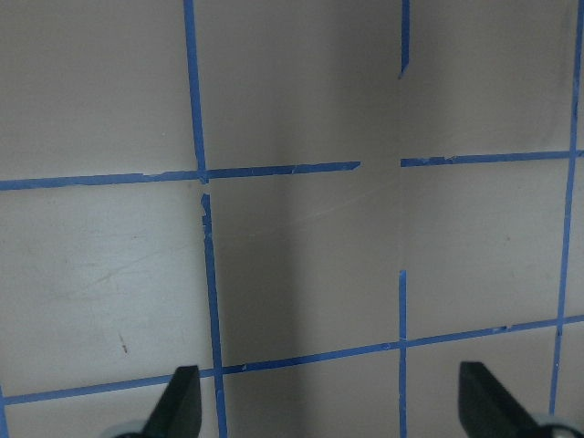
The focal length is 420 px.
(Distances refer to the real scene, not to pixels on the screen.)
Based on this photo, what's the distance between pixel 252,323 and pixel 272,70?
Answer:
roughly 29.3 cm
For this photo, is pixel 564,369 or pixel 272,70 closer to the camera?
Answer:
Should be pixel 272,70.
Range to pixel 213,216?
Answer:
Depth: 47.8 cm.
Depth of pixel 42,162 from the viewer?
Answer:
Pixel 42,162 sits about 43.1 cm away.
how far apart pixel 221,26 and pixel 131,362
Answer:
I'd say 38.5 cm.
What's the distance between pixel 564,369 and pixel 213,216?
Answer:
Estimated: 56.1 cm.
More than 20 cm between the camera and pixel 131,362?
Answer:
Yes
